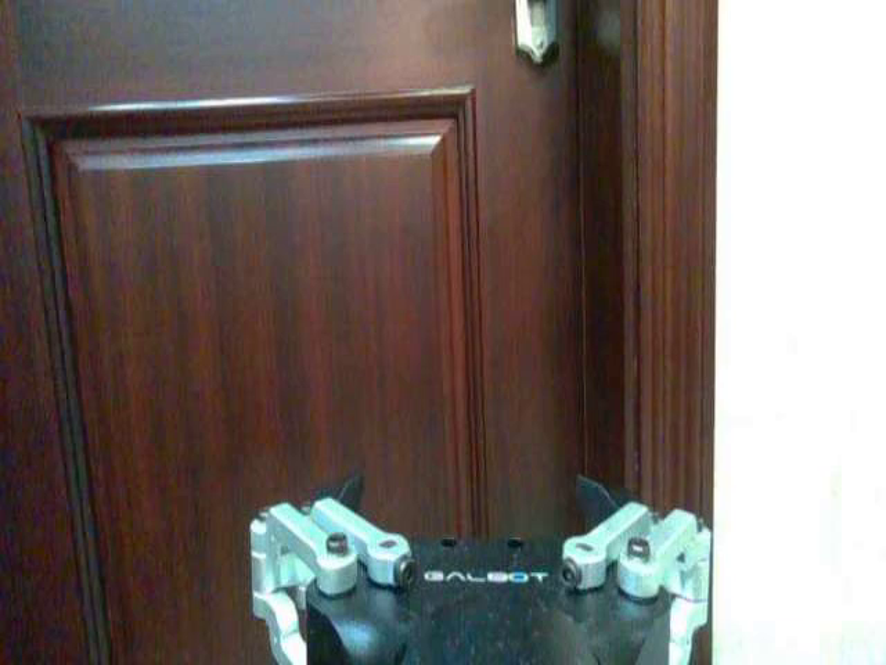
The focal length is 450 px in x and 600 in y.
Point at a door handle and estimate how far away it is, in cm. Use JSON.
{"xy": [543, 40], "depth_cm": 46.5}
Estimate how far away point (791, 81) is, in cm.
40.1
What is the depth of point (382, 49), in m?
0.46
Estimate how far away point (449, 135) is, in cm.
47.4
